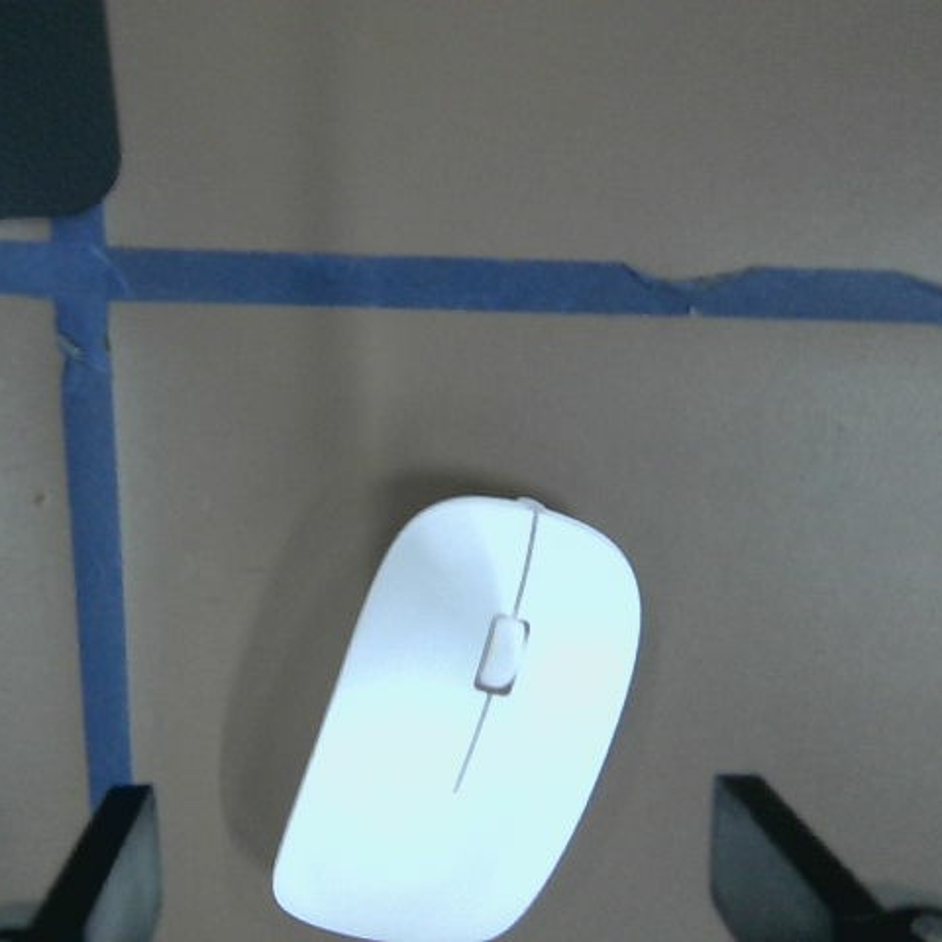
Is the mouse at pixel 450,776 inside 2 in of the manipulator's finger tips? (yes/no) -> Yes.
